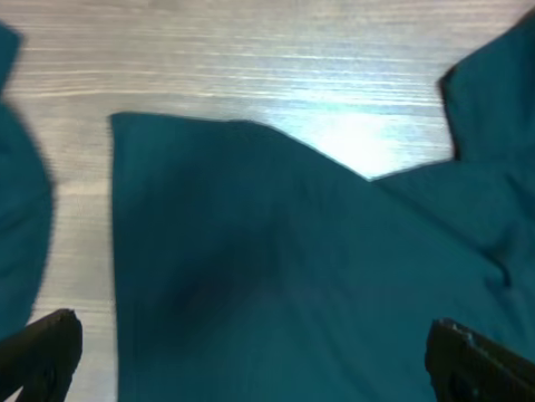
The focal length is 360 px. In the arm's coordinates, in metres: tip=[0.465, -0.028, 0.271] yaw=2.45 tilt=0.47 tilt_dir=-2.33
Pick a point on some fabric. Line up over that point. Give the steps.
Fabric: at (293, 266)
Spot straight below the gripper: (245, 237)
Error right in the picture ≈ 0.049 m
Error up in the picture ≈ -0.029 m
Picture right, in the arm's axes = (cos(yaw), sin(yaw)) = (cos(2.45), sin(2.45)) = (-0.770, 0.638)
Picture up, in the arm's axes = (-sin(yaw), cos(yaw)) = (-0.638, -0.770)
Move = error right * picture right + error up * picture up = 0.049 * (-0.770, 0.638) + (-0.029) * (-0.638, -0.770) = (-0.019, 0.054) m
Goal = tip + move = (0.465, -0.028) + (-0.019, 0.054) = (0.446, 0.026) m
Length of the move = sqrt((-0.019)^2 + 0.054^2) = 0.057 m
Lined up already (within 0.02 m)? 0.057 >= 0.02, so no
